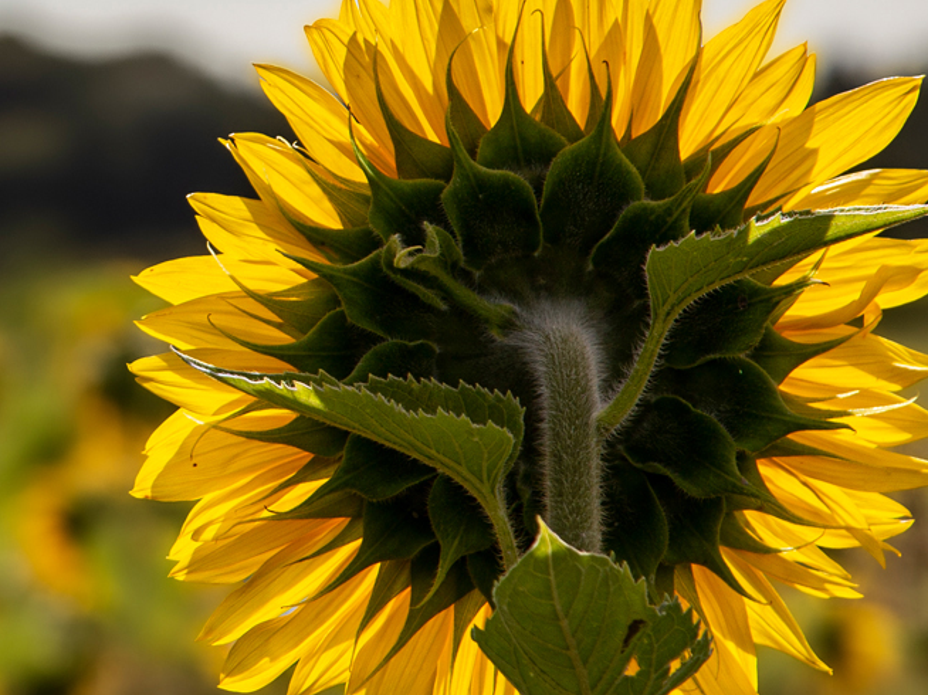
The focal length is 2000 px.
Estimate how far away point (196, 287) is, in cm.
50.1
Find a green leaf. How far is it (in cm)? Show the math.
Location: (409, 423)
Edges: (175, 348), (515, 457)
Apparent size = sqrt((515 - 175)^2 + (457 - 348)^2) = 357 px
Real size: about 6.8 cm
Distance from the camera = focal length * real size / apparent size = 2000 * 6.8 / 357 = 38.1 cm
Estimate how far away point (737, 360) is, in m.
0.45
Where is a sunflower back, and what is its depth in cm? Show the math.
Location: (460, 321)
Edges: (214, 641), (917, 82)
Apparent size = sqrt((917 - 214)^2 + (641 - 82)^2) = 898 px
Real size: about 20.9 cm
Distance from the camera = focal length * real size / apparent size = 2000 * 20.9 / 898 = 46.5 cm
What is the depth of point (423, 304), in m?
0.44
